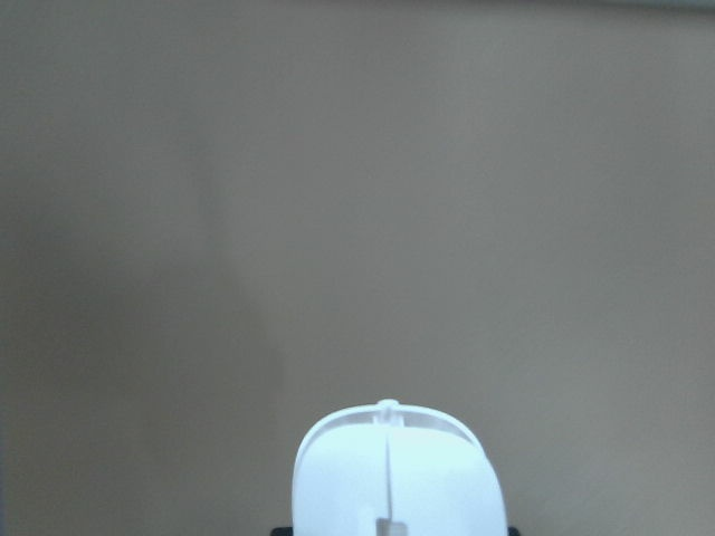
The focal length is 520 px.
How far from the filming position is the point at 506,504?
0.989 feet

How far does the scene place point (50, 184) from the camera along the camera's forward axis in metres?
0.27

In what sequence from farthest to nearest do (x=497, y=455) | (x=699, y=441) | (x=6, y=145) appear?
(x=699, y=441)
(x=497, y=455)
(x=6, y=145)

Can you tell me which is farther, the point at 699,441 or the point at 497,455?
the point at 699,441

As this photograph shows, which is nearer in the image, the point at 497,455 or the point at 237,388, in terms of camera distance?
the point at 237,388

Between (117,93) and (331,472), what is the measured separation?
0.23m

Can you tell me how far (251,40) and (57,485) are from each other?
0.25 metres

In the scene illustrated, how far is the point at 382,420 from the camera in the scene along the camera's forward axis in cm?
16.2

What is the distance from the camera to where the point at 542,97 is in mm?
309

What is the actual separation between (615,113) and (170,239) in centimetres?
27.4

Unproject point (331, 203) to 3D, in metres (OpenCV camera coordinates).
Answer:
(-0.015, -0.037, 0.291)

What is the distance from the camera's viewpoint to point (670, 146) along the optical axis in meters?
0.33

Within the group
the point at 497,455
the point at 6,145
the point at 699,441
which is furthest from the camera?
the point at 699,441

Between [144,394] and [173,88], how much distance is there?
0.16 metres

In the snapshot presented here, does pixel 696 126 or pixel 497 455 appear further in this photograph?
pixel 696 126

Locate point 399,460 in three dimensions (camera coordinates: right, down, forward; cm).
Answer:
(1.2, 5.3, 14.3)

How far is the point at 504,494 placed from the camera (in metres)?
0.30

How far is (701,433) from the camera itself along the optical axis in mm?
325

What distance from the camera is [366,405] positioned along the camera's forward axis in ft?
0.95

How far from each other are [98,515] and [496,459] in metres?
0.22

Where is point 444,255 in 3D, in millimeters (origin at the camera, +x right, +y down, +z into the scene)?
(50, -9, 302)

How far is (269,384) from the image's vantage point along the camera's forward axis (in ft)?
0.93

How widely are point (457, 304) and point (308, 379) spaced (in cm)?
9.5
